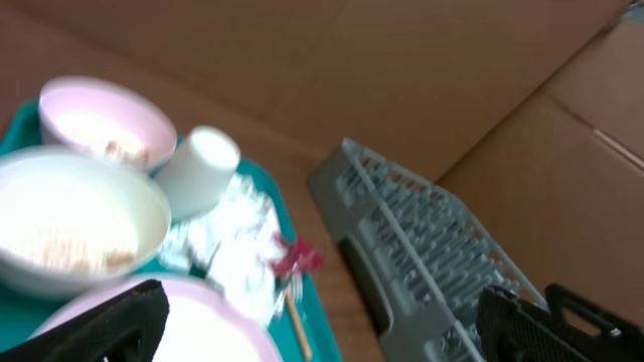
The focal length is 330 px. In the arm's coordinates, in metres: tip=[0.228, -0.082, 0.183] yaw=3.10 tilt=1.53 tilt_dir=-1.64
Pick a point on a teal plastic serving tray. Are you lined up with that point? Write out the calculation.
Teal plastic serving tray: pixel (25, 312)
Where the gripper would land if lowered straight down: below the image
Error right in the image ≈ -0.086 m
Error up in the image ≈ 0.073 m
Image right, in the arm's axes = (cos(yaw), sin(yaw)) = (cos(3.10), sin(3.10)) = (-0.999, 0.042)
Image up, in the arm's axes = (-sin(yaw), cos(yaw)) = (-0.042, -0.999)
Move = error right * image right + error up * image up = -0.086 * (-0.999, 0.042) + 0.073 * (-0.042, -0.999) = (0.083, -0.077) m
New position = tip + move = (0.228, -0.082) + (0.083, -0.077) = (0.311, -0.159) m
Length of the move = sqrt(0.083^2 + (-0.077)^2) = 0.113 m
Lined up (within 0.02 m)? 0.113 >= 0.02, so no
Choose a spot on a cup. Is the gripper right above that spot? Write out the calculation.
Cup: pixel (193, 177)
Where the gripper would land if lowered straight down: below the image
Error right in the image ≈ -0.051 m
Error up in the image ≈ 0.215 m
Image right, in the arm's axes = (cos(yaw), sin(yaw)) = (cos(3.10), sin(3.10)) = (-0.999, 0.042)
Image up, in the arm's axes = (-sin(yaw), cos(yaw)) = (-0.042, -0.999)
Move = error right * image right + error up * image up = -0.051 * (-0.999, 0.042) + 0.215 * (-0.042, -0.999) = (0.042, -0.217) m
New position = tip + move = (0.228, -0.082) + (0.042, -0.217) = (0.270, -0.299) m
Length of the move = sqrt(0.042^2 + (-0.217)^2) = 0.221 m
Lined up (within 0.02 m)? 0.221 >= 0.02, so no
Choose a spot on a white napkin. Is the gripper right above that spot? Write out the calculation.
White napkin: pixel (222, 241)
Where the gripper would land if lowered straight down: below the image
Error right in the image ≈ 0.005 m
Error up in the image ≈ 0.178 m
Image right, in the arm's axes = (cos(yaw), sin(yaw)) = (cos(3.10), sin(3.10)) = (-0.999, 0.042)
Image up, in the arm's axes = (-sin(yaw), cos(yaw)) = (-0.042, -0.999)
Move = error right * image right + error up * image up = 0.005 * (-0.999, 0.042) + 0.178 * (-0.042, -0.999) = (-0.012, -0.178) m
New position = tip + move = (0.228, -0.082) + (-0.012, -0.178) = (0.216, -0.260) m
Length of the move = sqrt((-0.012)^2 + (-0.178)^2) = 0.178 m
Lined up (within 0.02 m)? 0.178 >= 0.02, so no
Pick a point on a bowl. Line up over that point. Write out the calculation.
Bowl: pixel (65, 189)
Where the gripper would land if lowered straight down: below the image
Error right in the image ≈ -0.123 m
Error up in the image ≈ 0.150 m
Image right, in the arm's axes = (cos(yaw), sin(yaw)) = (cos(3.10), sin(3.10)) = (-0.999, 0.042)
Image up, in the arm's axes = (-sin(yaw), cos(yaw)) = (-0.042, -0.999)
Move = error right * image right + error up * image up = -0.123 * (-0.999, 0.042) + 0.150 * (-0.042, -0.999) = (0.117, -0.155) m
New position = tip + move = (0.228, -0.082) + (0.117, -0.155) = (0.345, -0.237) m
Length of the move = sqrt(0.117^2 + (-0.155)^2) = 0.194 m
Lined up before the move (within 0.02 m)? 0.194 >= 0.02, so no
